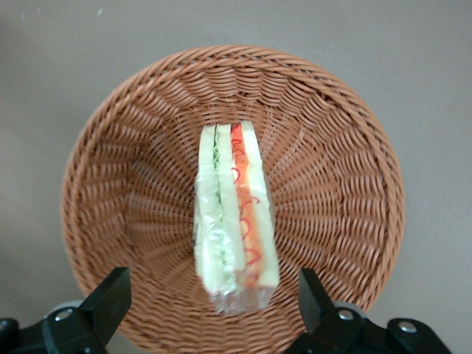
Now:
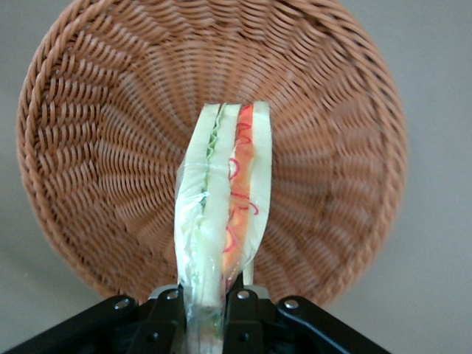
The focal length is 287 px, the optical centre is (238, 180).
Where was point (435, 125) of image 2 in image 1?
[417, 169]
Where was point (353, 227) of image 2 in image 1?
[362, 259]
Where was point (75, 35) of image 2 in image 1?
[123, 108]
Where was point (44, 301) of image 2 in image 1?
hidden
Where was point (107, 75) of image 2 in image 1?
[141, 137]
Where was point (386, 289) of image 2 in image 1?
[389, 311]
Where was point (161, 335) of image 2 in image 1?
on the gripper
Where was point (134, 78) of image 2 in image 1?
[164, 138]
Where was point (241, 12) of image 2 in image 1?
[262, 86]
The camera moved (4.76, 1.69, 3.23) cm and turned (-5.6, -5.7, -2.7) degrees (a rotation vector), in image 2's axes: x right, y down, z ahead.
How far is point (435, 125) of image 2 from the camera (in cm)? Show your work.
In image 1: (417, 169)
Lens distortion: small
Corrected for the turn = (417, 169) rotated by (5.6, 5.7, 2.7) degrees = (462, 149)
Parallax in x = 462 − 435 = 27 px
Pixels from centre = 462 − 238 = 224 px
Depth = (focal length × move right − pixels from centre × move ahead) ÷ parallax = (287 × 4.76 − 224 × 3.23) ÷ 27 = (1366.12 − 723.52) ÷ 27 = 642.6 ÷ 27 = 23.8 cm
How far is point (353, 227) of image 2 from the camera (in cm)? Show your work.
In image 1: (362, 259)
Lens distortion: small
Corrected for the turn = (362, 259) rotated by (5.6, 5.7, 2.7) degrees = (391, 239)
Parallax in x = 391 − 353 = 38 px
Pixels from centre = 391 − 238 = 153 px
Depth = (focal length × move right − pixels from centre × move ahead) ÷ parallax = (287 × 4.76 − 153 × 3.23) ÷ 38 = (1366.12 − 494.19) ÷ 38 = 871.93 ÷ 38 = 22.9 cm
